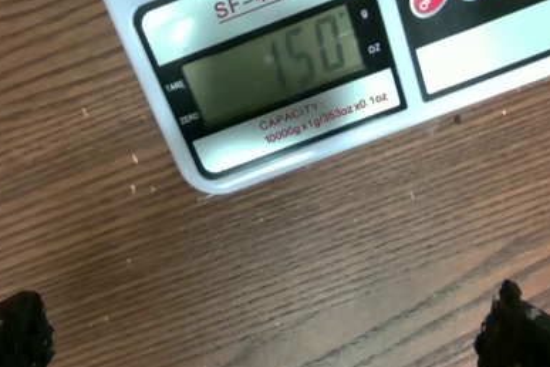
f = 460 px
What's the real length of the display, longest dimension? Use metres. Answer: 0.051 meters.
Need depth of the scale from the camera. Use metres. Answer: 0.135 meters.
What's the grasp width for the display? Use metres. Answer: 0.020 meters.
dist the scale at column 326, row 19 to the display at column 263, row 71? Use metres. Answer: 0.024 meters.
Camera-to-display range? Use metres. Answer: 0.138 meters.
